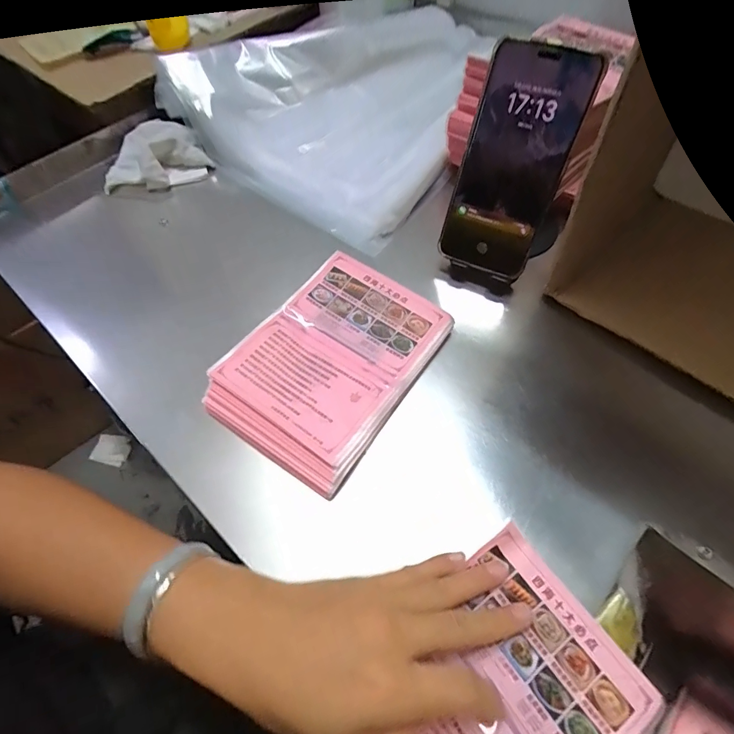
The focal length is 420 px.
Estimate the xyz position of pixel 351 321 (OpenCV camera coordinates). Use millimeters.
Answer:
(-13, -38, 352)

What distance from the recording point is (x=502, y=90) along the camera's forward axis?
1.000 ft

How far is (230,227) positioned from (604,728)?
0.640m

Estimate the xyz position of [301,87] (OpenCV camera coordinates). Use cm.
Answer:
(-8.0, -34.1, 51.1)

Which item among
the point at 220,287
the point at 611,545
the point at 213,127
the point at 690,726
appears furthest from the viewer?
the point at 220,287

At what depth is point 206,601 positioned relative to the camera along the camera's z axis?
218 mm

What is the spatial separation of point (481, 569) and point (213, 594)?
6.07 inches

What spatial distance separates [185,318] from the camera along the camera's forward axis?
0.795m

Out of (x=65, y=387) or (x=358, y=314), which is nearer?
(x=358, y=314)

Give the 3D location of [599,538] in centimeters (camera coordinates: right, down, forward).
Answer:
(14.9, 11.0, 26.9)

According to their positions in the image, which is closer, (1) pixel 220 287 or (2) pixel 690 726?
(2) pixel 690 726

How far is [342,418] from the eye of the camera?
0.996 ft

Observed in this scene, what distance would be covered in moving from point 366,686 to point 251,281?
0.683 metres

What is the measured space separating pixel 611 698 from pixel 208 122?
1.921 ft

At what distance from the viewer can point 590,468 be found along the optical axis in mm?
293

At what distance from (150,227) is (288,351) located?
0.372m

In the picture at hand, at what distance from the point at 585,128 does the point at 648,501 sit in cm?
26.3

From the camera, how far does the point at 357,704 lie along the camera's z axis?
0.621 feet

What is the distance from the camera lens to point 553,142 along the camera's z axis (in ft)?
1.014

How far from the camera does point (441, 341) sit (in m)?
0.343

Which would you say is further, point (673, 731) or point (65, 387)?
point (65, 387)

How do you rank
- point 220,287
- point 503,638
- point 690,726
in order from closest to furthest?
point 503,638, point 690,726, point 220,287

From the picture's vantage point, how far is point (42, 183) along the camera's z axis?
0.479 metres
